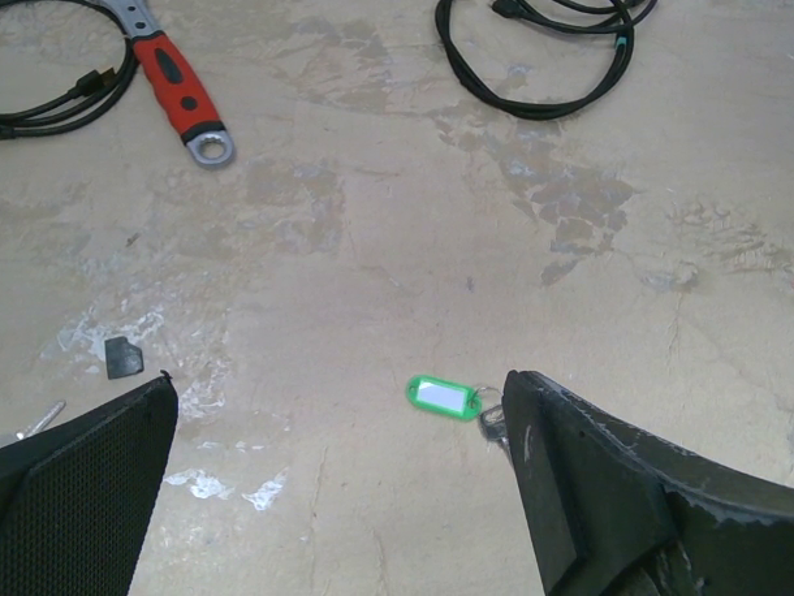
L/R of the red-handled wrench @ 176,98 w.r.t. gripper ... Left.
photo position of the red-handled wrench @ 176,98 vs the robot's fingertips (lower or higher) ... Higher.
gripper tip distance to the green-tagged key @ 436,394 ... 222 millimetres.
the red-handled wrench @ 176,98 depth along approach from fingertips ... 309 millimetres.
